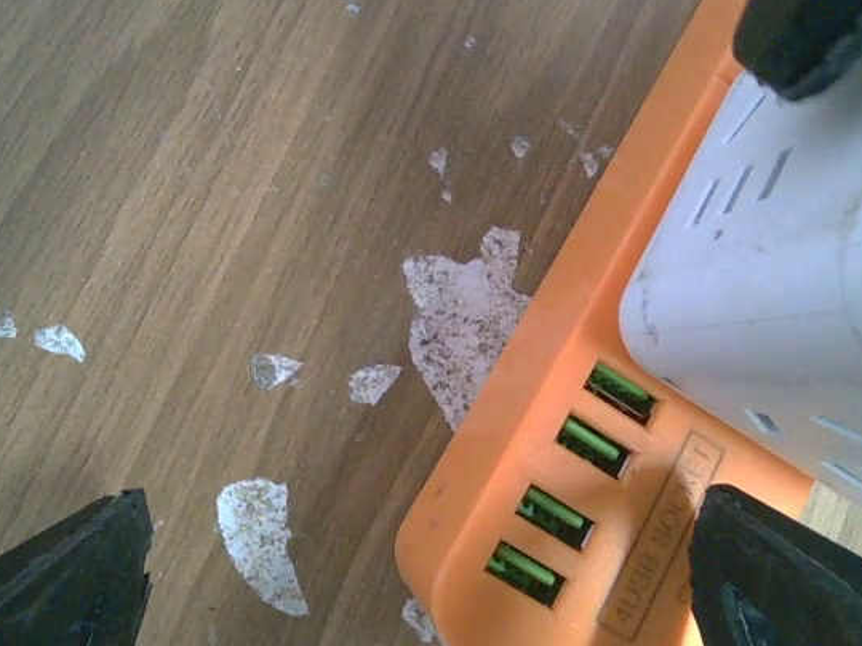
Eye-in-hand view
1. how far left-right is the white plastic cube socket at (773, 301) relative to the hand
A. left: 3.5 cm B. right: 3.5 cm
B.
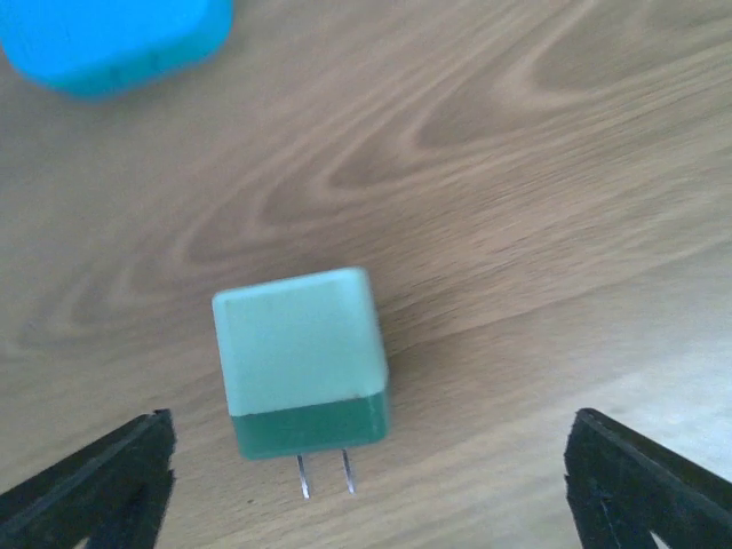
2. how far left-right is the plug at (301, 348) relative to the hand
left: 1.6 cm
